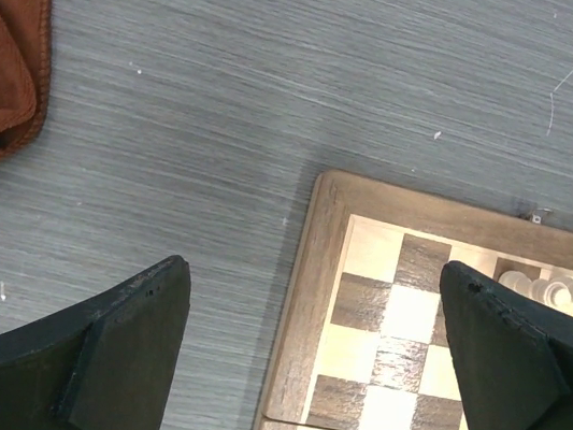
**Say whether the point at [0, 112] sits closer to the lens than the point at [510, 33] does.**
yes

**If I'm looking through this camera, how far away is the point at [372, 262], in mm? Roughly is fine. Digits only.**
263

**What is the distance between the point at [510, 33] and the point at [186, 402], measured point to point, in mm? Roughly is fine. Digits only.**
312

**What's the range from the camera to the point at [402, 199], in mm? Roughly is fine. Digits only.**
265

**Find the distance between the point at [402, 199] and the point at [423, 165]. (Unit: mm) Roughly is fine. Digits only.**
41

**How long would a straight line from the point at [461, 315] to the point at [372, 262] be, in mm? Roughly is fine. Digits only.**
142

